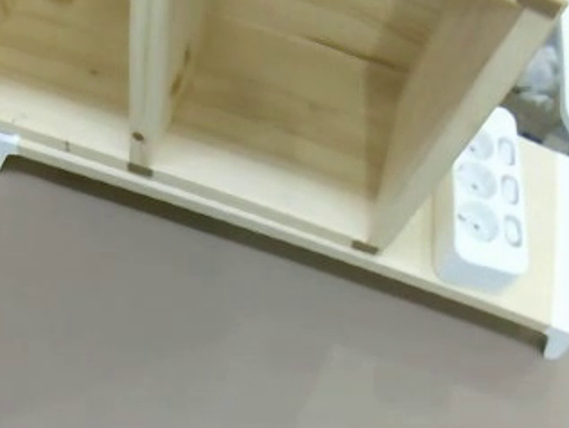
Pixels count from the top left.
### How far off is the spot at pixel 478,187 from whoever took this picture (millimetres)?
540 millimetres

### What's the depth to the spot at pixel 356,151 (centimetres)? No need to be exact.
55 centimetres

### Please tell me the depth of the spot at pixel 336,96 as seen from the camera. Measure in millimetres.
579 millimetres

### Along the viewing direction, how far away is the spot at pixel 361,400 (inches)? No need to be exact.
21 inches

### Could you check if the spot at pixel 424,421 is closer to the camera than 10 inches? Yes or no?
no

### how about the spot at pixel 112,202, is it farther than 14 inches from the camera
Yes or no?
yes

